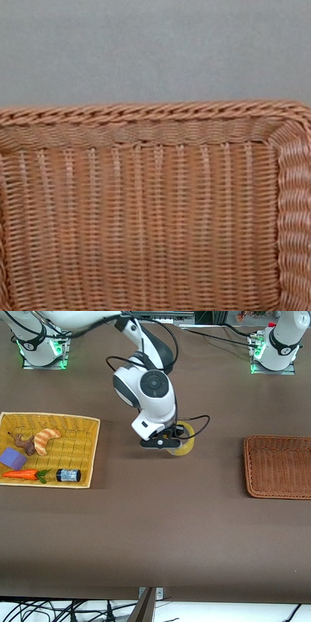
Q: Is the brown basket at column 132, row 237 in excess of 900 mm from the lens?
A: No.
Q: Say how far the brown basket at column 132, row 237 is from the surface at column 62, row 289. Answer in mm.
A: 87 mm.
Q: Are the camera and the surface at column 86, row 43 separated by more than 1300 mm?
A: No.
Q: Distance of the surface at column 271, row 202 from the lens (mm)?
A: 552 mm.
Q: Measure the straight-line distance from the surface at column 124, row 86 to the surface at column 190, row 37. Answer in mm.
A: 78 mm.
Q: Depth estimate for the surface at column 190, row 37, please. Answer in mm.
A: 558 mm.
Q: Tell me how far it is between the surface at column 299, row 74 and the surface at column 86, row 43. Answer in mm.
A: 206 mm.
